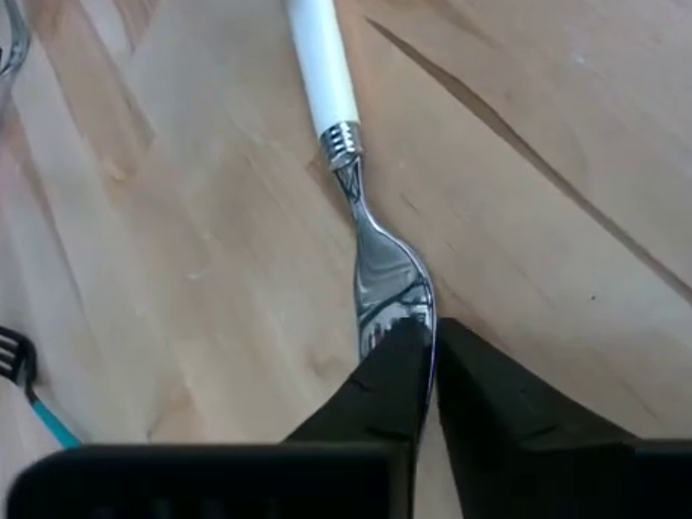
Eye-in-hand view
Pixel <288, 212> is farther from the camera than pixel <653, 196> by six centimetres.
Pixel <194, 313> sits eighteen centimetres from the camera.
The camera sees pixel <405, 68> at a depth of thirteen centimetres.
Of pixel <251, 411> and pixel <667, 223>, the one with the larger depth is pixel <251, 411>.
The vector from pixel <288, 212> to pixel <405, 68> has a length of five centimetres.
